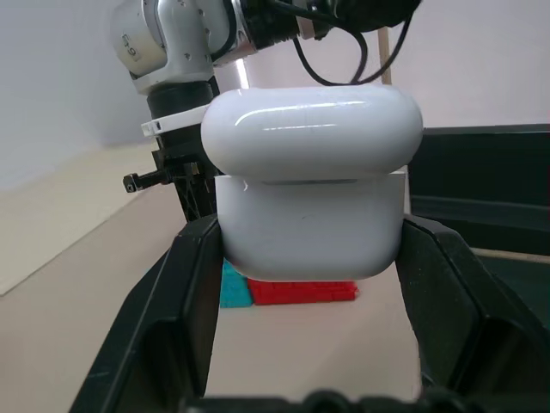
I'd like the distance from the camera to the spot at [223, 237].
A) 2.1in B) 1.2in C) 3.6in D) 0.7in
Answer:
C) 3.6in
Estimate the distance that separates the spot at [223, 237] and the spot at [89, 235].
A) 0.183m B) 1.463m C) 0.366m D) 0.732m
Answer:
C) 0.366m
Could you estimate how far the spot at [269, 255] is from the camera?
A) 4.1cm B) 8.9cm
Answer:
B) 8.9cm
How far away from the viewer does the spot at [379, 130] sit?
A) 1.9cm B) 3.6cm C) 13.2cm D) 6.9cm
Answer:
D) 6.9cm
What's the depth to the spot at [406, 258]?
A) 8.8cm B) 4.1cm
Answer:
A) 8.8cm
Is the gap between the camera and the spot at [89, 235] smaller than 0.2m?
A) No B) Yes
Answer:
A) No
